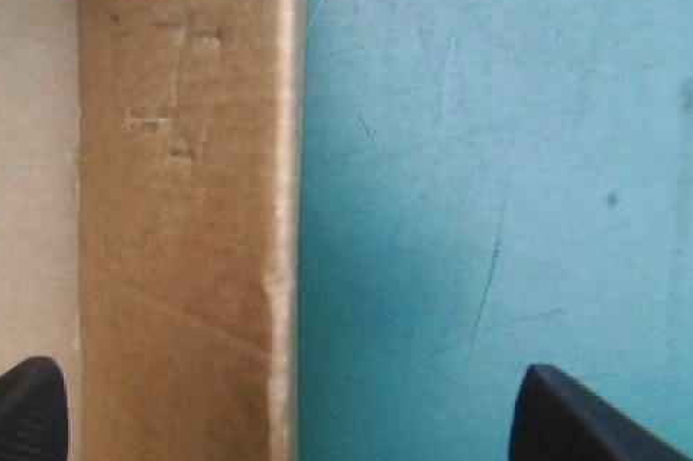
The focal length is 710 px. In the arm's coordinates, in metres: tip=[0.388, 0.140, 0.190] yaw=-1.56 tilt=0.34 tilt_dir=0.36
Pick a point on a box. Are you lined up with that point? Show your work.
Box: pixel (60, 120)
Going straight down, the gripper lands at: (322, 315)
Gap right in the picture ≈ -0.082 m
Gap up in the picture ≈ 0.058 m
Picture right, in the arm's axes = (cos(yaw), sin(yaw)) = (cos(-1.56), sin(-1.56)) = (0.011, -1.000)
Picture up, in the arm's axes = (-sin(yaw), cos(yaw)) = (1.000, 0.011)
Move = gap right * picture right + gap up * picture up = -0.082 * (0.011, -1.000) + 0.058 * (1.000, 0.011) = (0.057, 0.083) m
New position = tip + move = (0.388, 0.140) + (0.057, 0.083) = (0.445, 0.223) m
Distance to move = sqrt(0.057^2 + 0.083^2) = 0.101 m
Lined up (within 0.02 m)? 0.101 >= 0.02, so no
